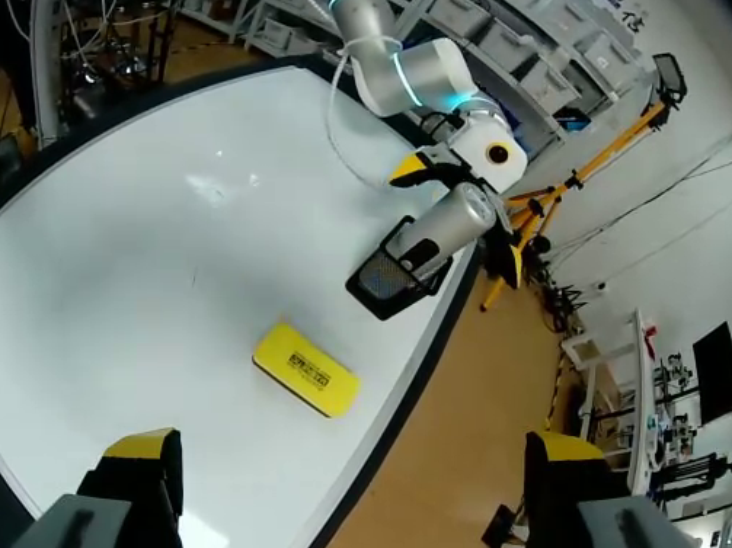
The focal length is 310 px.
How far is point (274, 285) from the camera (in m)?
0.346
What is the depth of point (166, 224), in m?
0.310
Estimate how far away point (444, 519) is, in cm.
110.7
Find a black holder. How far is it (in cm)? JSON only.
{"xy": [383, 285], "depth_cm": 34.6}
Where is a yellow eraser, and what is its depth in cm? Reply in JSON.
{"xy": [285, 355], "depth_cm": 29.5}
